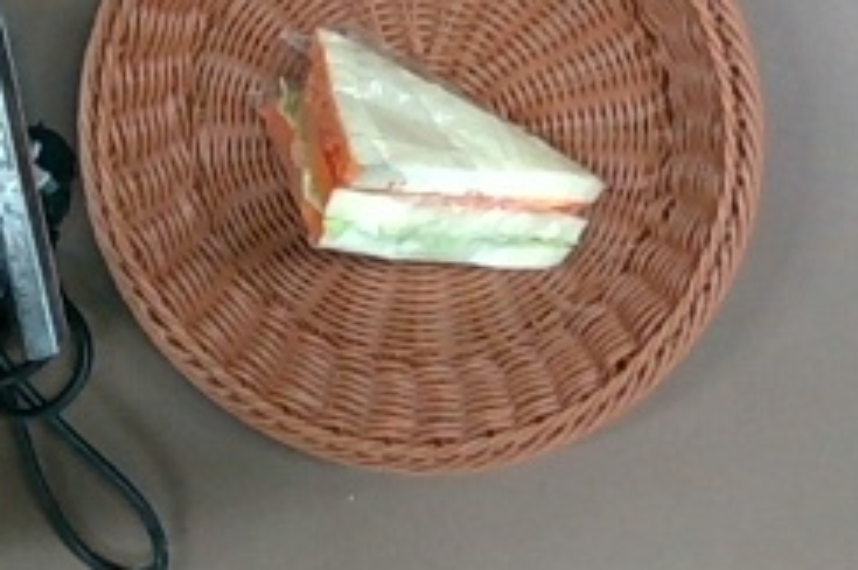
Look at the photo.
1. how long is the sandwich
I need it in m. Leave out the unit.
0.14
